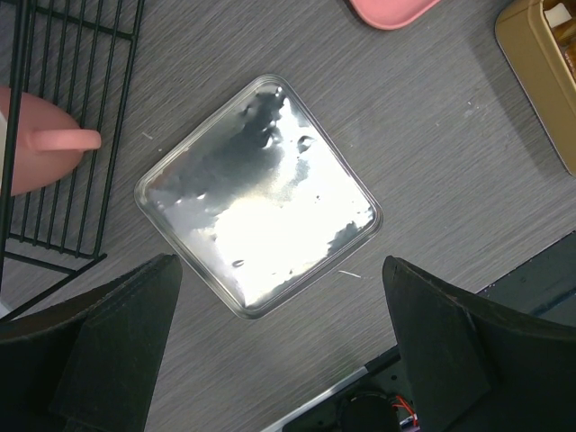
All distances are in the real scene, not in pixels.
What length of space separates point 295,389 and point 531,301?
0.901 ft

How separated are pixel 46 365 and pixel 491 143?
376 mm

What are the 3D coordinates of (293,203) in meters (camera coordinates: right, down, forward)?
(0.005, -0.014, 0.350)

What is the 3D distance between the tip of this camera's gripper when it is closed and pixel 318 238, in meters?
0.212

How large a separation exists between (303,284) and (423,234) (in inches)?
5.24

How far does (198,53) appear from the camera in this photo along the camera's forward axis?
319 mm

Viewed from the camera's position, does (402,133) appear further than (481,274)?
No

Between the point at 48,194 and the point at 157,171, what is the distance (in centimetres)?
11.1

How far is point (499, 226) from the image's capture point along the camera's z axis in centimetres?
35.6

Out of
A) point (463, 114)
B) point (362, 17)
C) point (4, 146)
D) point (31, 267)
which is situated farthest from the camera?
point (31, 267)

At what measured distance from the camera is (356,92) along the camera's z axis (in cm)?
32.6

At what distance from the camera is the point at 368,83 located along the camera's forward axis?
0.324 meters

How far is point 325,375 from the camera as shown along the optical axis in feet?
1.307

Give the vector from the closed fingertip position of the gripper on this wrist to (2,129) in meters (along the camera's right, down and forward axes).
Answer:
(-0.174, -0.073, 0.066)

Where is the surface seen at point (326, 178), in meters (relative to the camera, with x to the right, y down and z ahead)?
(0.036, -0.038, 0.344)

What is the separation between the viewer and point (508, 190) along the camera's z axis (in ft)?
1.140

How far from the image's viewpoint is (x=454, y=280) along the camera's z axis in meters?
0.370

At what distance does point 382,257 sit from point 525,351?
0.308 metres

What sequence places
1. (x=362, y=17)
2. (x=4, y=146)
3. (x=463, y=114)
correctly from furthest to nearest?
(x=463, y=114) > (x=362, y=17) > (x=4, y=146)

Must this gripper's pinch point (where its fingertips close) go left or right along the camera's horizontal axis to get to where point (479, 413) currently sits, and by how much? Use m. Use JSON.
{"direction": "right", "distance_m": 0.046}

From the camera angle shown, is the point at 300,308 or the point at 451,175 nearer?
the point at 451,175

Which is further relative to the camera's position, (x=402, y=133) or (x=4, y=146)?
(x=402, y=133)

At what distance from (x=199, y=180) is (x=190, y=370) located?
216 millimetres

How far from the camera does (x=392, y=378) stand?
396 millimetres

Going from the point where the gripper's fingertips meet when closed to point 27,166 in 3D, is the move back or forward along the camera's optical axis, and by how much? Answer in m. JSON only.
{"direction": "forward", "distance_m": 0.094}

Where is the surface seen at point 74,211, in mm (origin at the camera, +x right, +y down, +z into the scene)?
(-213, -7, 348)

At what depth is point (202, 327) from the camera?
0.384m
